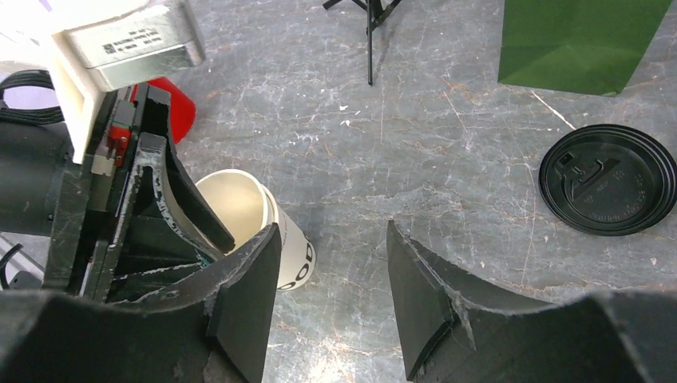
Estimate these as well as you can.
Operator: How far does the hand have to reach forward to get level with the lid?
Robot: 0.110 m
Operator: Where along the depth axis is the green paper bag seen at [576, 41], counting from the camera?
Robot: 0.298 m
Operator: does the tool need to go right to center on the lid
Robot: Yes
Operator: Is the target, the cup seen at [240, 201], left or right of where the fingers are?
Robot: Left
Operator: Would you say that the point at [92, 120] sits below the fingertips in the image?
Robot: No
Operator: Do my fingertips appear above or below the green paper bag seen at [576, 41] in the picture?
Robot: Below
